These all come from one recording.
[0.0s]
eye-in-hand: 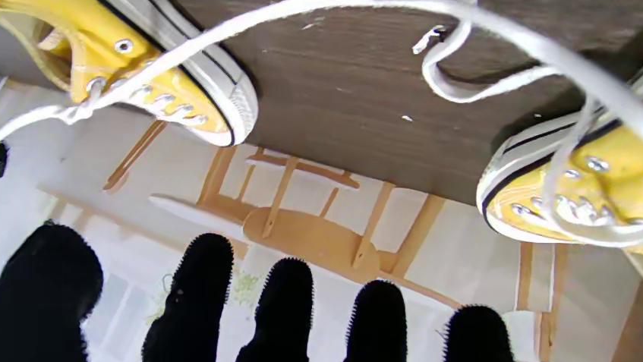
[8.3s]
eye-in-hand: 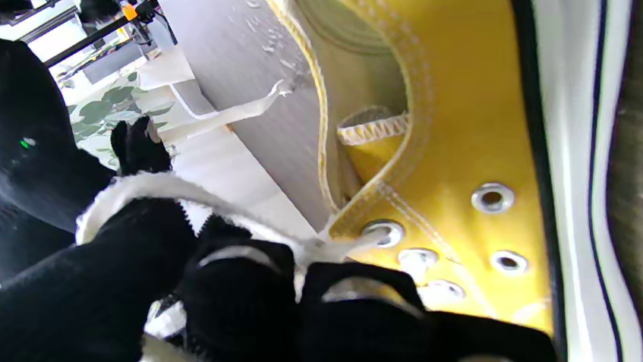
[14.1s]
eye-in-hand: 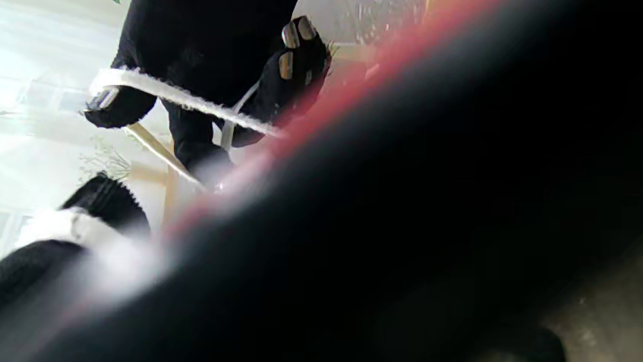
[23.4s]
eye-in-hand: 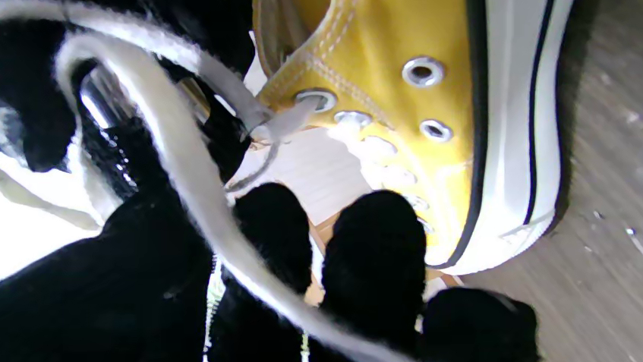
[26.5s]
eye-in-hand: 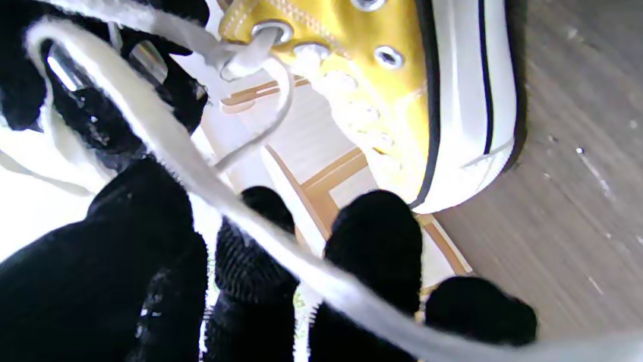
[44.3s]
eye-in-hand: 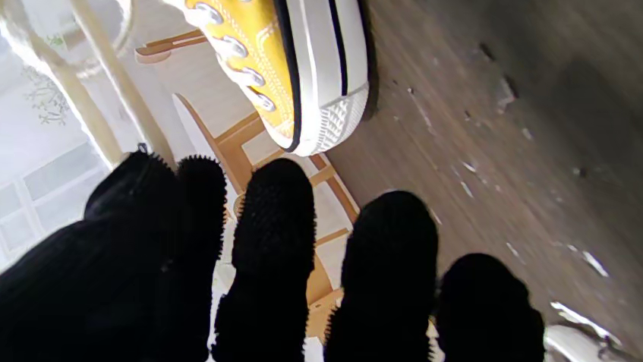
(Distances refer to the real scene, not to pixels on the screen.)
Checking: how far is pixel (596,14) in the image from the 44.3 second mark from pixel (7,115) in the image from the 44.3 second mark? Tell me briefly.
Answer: 58.1 centimetres
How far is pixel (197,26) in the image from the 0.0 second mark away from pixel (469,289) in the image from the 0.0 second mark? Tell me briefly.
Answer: It comes to 32.7 centimetres.
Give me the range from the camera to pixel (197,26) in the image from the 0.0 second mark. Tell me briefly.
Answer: I'd say 25.2 centimetres.
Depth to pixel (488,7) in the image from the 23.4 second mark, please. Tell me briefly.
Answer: Somewhere near 9.2 centimetres.
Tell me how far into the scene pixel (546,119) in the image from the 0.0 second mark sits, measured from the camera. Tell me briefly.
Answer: It's 23.1 centimetres away.
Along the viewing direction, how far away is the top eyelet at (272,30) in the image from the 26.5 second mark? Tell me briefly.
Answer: Maybe 11.4 centimetres.
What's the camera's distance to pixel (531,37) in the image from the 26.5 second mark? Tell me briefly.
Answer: Looks like 13.4 centimetres.
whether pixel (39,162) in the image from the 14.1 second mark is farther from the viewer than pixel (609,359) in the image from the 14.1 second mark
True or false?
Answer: true
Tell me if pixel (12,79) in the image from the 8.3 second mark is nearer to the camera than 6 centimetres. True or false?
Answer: false
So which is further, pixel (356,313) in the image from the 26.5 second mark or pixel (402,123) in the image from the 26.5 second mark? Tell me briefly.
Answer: pixel (402,123) in the image from the 26.5 second mark
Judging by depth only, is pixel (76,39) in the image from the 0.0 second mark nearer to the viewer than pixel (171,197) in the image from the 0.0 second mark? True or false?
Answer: true
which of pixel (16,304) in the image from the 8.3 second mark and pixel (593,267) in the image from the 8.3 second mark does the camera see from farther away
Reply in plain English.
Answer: Pixel (593,267) in the image from the 8.3 second mark, I'd say.
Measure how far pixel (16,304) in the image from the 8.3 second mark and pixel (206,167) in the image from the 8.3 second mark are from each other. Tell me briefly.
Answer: Straight line: 60.8 centimetres.
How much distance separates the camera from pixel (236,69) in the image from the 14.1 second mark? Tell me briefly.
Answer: 21.4 centimetres from the camera.
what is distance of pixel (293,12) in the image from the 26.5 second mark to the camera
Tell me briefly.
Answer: Roughly 11.0 centimetres from the viewpoint.
